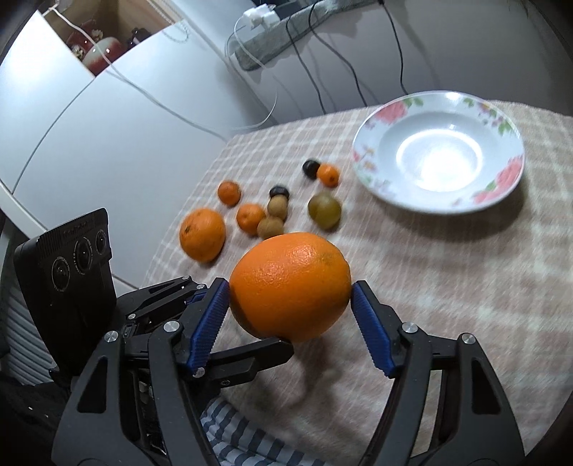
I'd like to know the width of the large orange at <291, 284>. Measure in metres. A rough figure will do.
Approx. 0.06 m.

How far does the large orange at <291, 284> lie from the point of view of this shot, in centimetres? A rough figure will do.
Approx. 10 cm.

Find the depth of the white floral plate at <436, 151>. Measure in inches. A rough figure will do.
Approx. 7 in.

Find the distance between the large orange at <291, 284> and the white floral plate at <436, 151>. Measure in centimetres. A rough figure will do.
Approx. 20 cm.

